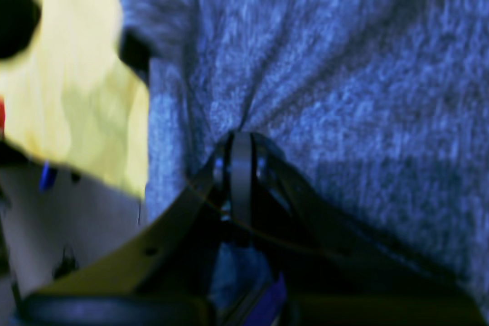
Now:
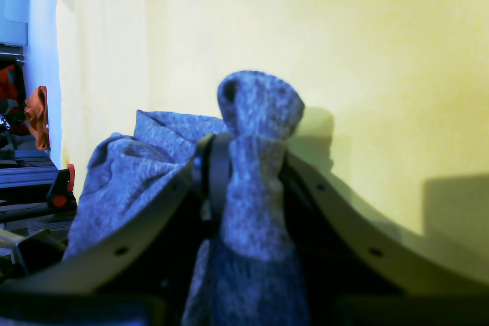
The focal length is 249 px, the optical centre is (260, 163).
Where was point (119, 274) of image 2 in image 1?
on the gripper
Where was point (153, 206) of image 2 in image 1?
on the gripper
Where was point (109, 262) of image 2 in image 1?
on the gripper
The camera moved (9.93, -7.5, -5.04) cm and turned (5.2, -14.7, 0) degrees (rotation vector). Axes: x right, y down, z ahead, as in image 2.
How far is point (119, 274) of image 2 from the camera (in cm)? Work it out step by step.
Same point in image 1: it moves with the camera, so can't triangulate
Depth ≈ 5.2 cm
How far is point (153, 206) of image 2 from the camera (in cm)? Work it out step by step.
Same point in image 1: it moves with the camera, so can't triangulate
Depth ≈ 7.8 cm
